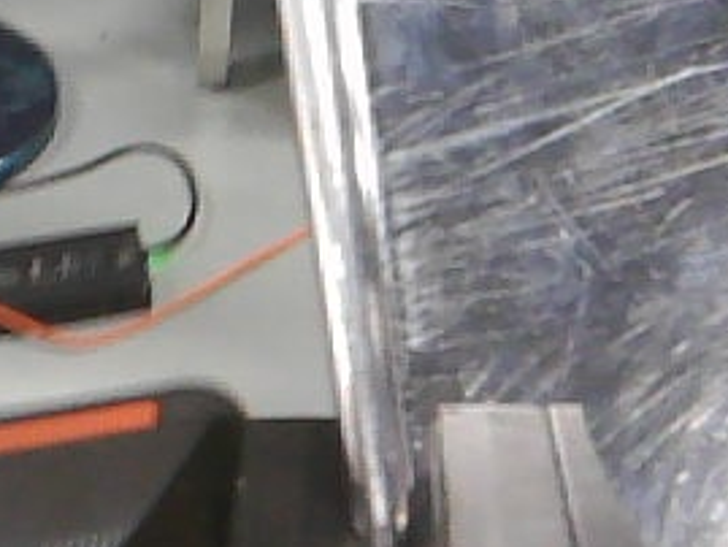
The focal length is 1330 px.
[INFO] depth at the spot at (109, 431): 110.4 centimeters.
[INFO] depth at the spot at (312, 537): 9.6 centimeters.
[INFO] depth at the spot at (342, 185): 14.1 centimeters.
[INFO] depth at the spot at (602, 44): 16.5 centimeters.
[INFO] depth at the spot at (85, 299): 133.7 centimeters.
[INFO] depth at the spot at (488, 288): 15.6 centimeters.
